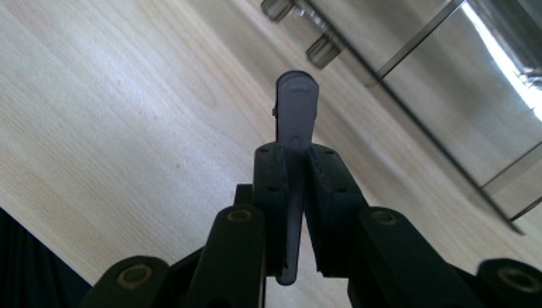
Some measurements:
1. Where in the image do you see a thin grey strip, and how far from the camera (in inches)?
(295, 123), 3.7 inches
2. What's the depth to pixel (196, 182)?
7.0 inches
